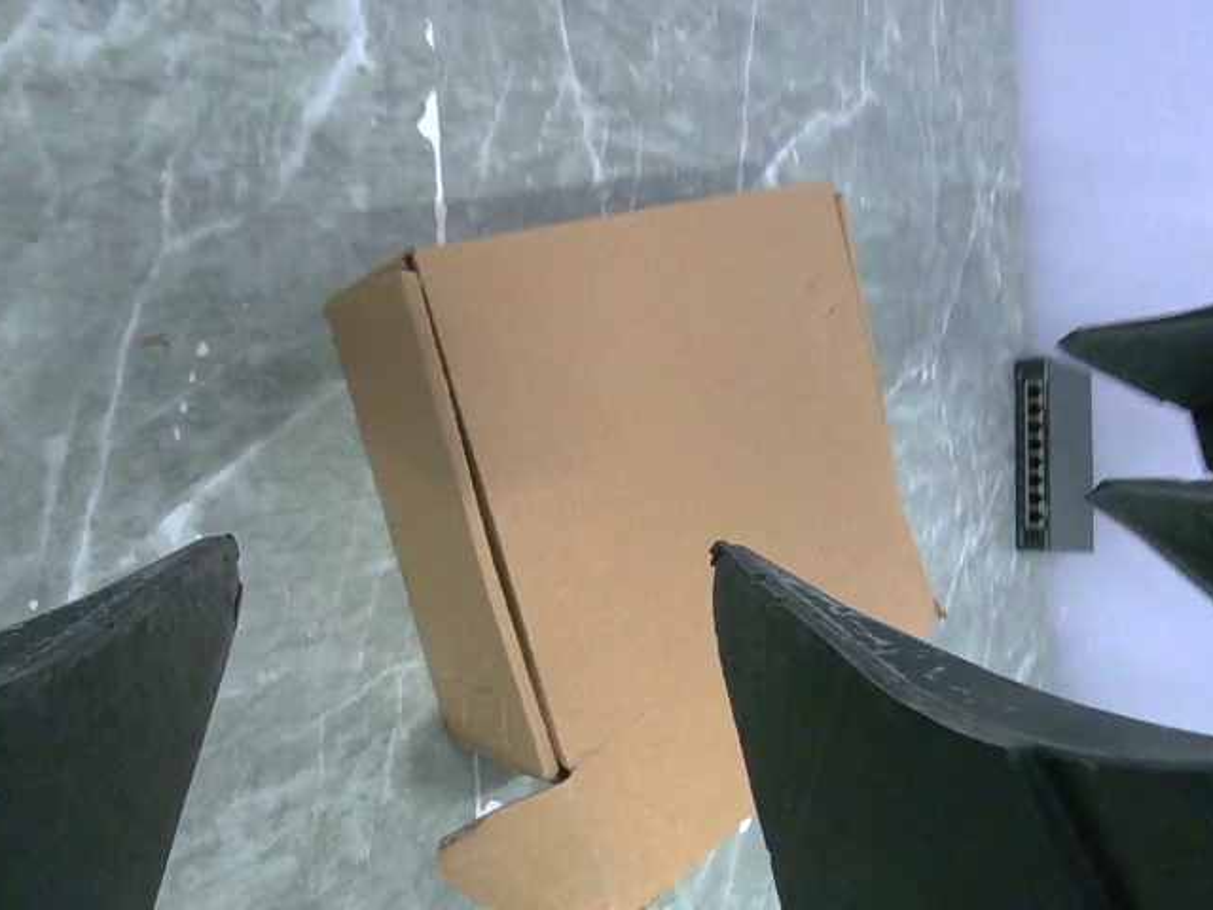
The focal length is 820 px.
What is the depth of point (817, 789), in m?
0.099
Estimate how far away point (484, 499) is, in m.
0.269
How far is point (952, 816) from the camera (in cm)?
7.0
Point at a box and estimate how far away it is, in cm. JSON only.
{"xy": [611, 368], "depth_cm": 30.5}
